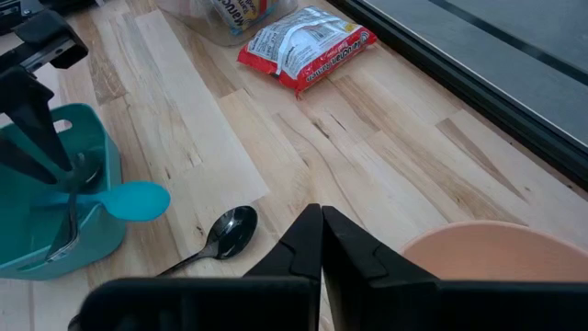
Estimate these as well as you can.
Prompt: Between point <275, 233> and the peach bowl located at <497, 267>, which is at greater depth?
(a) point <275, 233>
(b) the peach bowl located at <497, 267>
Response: (a) point <275, 233>

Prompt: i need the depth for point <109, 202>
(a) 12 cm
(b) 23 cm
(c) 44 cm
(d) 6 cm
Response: (b) 23 cm

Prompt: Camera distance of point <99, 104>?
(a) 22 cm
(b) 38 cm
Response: (b) 38 cm

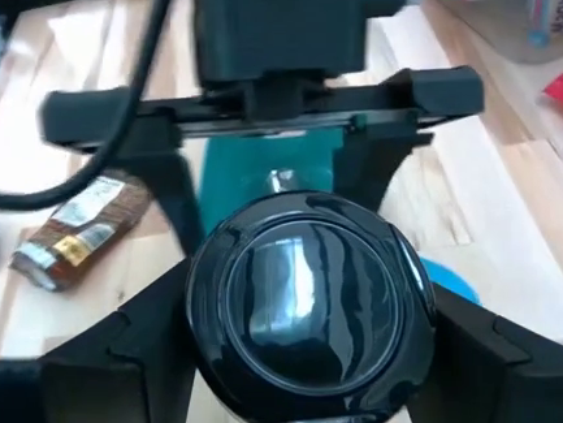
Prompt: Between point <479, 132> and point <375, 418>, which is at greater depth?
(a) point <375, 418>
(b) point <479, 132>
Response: (b) point <479, 132>

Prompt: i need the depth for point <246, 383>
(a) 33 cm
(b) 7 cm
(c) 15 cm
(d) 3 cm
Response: (b) 7 cm

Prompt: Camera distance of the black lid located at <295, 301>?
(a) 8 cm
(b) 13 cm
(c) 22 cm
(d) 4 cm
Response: (a) 8 cm

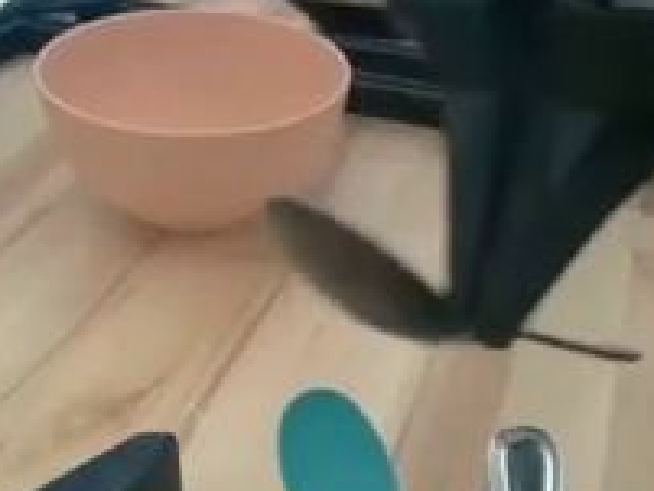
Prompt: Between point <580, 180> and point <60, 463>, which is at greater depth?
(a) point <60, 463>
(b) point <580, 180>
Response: (a) point <60, 463>

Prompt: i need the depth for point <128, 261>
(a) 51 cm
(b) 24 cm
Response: (a) 51 cm

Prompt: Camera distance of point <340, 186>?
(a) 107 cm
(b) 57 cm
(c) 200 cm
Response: (b) 57 cm

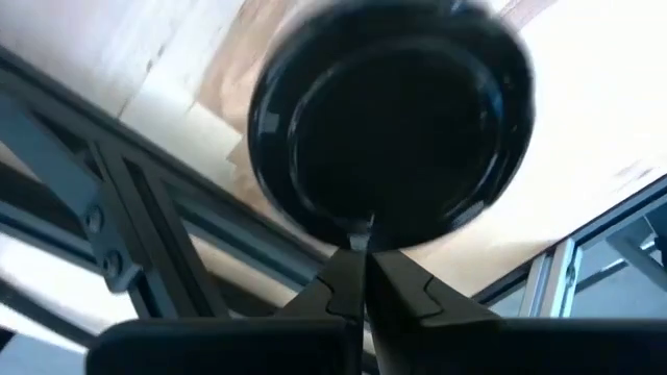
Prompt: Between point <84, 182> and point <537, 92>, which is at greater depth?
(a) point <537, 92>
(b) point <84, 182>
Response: (a) point <537, 92>

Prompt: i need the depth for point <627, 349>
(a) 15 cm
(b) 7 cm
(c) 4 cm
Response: (c) 4 cm

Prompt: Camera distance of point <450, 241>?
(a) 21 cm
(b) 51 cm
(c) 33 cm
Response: (a) 21 cm

